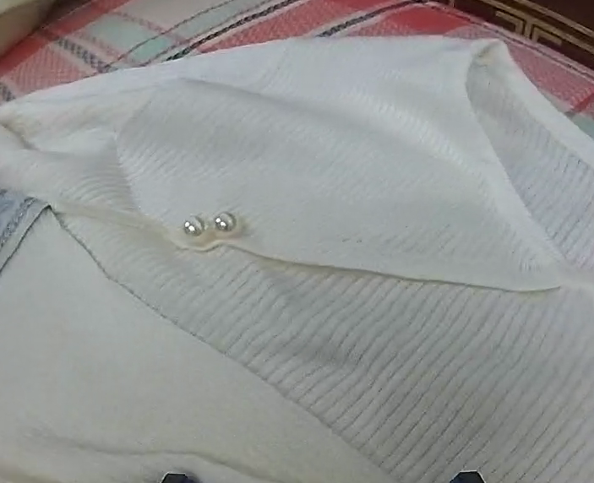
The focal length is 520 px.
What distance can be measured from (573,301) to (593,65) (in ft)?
0.558

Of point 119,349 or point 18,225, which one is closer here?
point 119,349

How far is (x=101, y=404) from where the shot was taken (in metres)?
0.129

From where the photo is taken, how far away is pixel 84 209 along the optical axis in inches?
6.55

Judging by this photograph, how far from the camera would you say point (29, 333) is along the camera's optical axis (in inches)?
5.59

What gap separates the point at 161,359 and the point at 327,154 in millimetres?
91

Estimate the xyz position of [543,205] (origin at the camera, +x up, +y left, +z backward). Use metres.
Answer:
(0.015, -0.080, -0.158)

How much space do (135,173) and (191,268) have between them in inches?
1.79

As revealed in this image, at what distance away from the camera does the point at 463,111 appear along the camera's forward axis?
0.175m

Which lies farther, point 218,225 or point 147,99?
point 147,99

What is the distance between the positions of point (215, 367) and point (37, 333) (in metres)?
0.058

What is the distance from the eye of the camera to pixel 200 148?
183 millimetres

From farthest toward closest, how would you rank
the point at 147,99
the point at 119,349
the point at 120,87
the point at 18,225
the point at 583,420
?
the point at 120,87, the point at 147,99, the point at 18,225, the point at 119,349, the point at 583,420

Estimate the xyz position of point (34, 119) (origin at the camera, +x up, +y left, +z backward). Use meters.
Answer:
(0.059, 0.116, -0.209)

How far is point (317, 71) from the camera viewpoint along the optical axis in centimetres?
20.5

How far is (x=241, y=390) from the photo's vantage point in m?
0.130

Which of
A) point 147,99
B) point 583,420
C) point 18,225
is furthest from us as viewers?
point 147,99

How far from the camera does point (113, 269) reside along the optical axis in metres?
0.156

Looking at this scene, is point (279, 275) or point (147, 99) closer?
point (279, 275)

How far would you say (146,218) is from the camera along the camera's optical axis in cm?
16.7

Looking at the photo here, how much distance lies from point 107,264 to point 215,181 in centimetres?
4.5

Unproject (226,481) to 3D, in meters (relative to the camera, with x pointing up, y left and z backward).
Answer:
(-0.055, 0.017, -0.111)

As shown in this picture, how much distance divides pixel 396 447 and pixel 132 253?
10.0 centimetres
